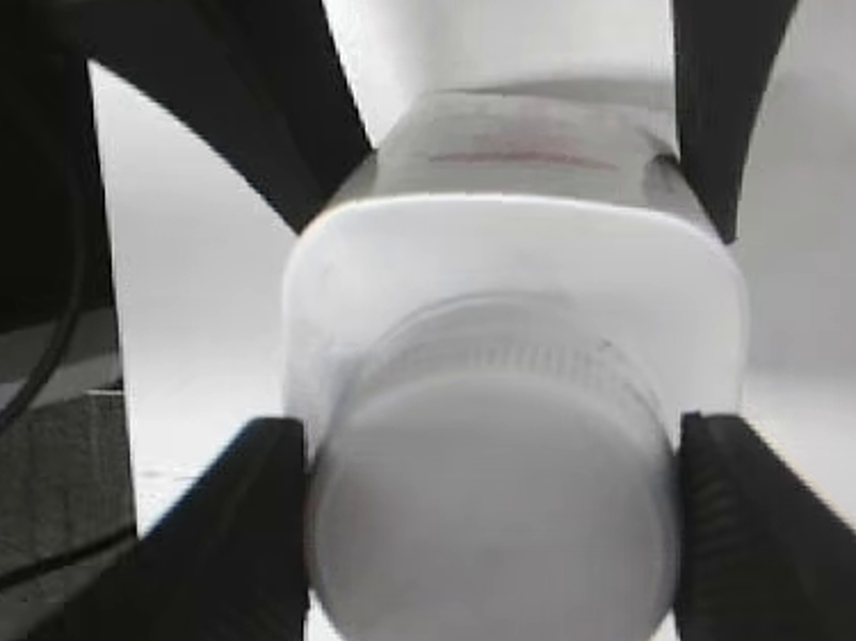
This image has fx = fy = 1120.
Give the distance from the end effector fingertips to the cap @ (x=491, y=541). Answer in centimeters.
1.1 centimeters from the fingertips.
